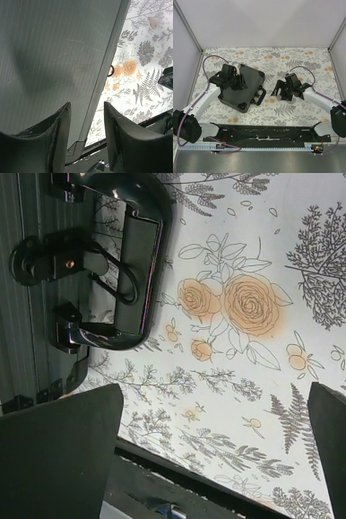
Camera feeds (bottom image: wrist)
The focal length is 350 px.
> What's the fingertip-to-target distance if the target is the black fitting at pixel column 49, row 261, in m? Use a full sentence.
Right now, the black fitting at pixel column 49, row 261 is 0.14 m from the gripper tips.
